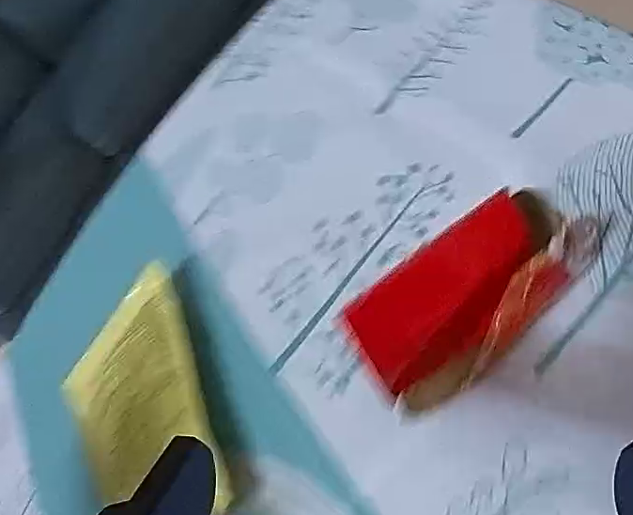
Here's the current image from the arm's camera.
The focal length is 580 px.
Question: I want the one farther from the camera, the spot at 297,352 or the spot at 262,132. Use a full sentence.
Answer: Of the spot at 297,352 and the spot at 262,132, the one sitting further away is the spot at 262,132.

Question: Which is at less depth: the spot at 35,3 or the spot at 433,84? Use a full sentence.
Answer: Measured from the camera, the closer of the spot at 35,3 and the spot at 433,84 is the spot at 433,84.

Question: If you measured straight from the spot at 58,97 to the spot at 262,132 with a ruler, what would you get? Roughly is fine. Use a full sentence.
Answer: The distance separating the spot at 58,97 and the spot at 262,132 is roughly 1734mm.

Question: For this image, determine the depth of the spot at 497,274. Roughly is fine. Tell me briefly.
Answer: The spot at 497,274 sits 254mm from the camera.

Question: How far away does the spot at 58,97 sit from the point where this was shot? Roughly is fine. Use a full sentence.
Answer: The spot at 58,97 has a depth from the camera of 1859mm.

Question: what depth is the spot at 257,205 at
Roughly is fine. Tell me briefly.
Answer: The spot at 257,205 appears at a camera distance of 415mm.

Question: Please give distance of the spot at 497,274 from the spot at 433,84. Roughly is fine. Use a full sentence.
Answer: The direct distance between the spot at 497,274 and the spot at 433,84 works out to 167mm.

